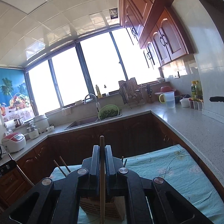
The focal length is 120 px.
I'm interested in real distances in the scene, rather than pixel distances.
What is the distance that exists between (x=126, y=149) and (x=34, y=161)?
1.145 metres

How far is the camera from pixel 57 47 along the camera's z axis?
184.8cm

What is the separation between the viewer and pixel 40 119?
5.261ft

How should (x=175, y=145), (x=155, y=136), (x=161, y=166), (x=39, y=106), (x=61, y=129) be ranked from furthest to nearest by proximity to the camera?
(x=39, y=106) > (x=61, y=129) > (x=155, y=136) > (x=175, y=145) > (x=161, y=166)

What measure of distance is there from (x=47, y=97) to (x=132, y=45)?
2011mm

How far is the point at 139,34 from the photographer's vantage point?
47.93 inches

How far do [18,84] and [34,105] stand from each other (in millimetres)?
625

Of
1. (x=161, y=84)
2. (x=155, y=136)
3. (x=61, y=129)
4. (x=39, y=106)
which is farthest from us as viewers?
(x=39, y=106)

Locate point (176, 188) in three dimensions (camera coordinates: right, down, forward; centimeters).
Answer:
(23.1, 25.4, 28.2)

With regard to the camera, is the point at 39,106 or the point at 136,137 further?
the point at 39,106

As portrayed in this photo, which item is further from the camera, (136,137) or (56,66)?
(56,66)

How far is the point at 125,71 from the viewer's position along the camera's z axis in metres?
2.039

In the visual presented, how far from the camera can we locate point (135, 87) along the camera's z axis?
6.097 ft

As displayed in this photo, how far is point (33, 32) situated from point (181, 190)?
207.0 centimetres

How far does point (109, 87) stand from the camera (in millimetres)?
2101

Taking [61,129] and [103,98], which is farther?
[103,98]

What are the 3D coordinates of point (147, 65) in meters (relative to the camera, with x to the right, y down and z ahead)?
(0.674, -0.852, 1.948)

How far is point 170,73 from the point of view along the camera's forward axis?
160.5 cm

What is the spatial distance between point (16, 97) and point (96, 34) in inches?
75.14

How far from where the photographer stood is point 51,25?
110.6 centimetres

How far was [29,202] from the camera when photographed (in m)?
0.039

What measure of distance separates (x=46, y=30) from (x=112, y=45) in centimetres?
120.7

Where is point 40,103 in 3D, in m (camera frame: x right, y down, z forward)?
(-1.537, -0.198, 2.140)
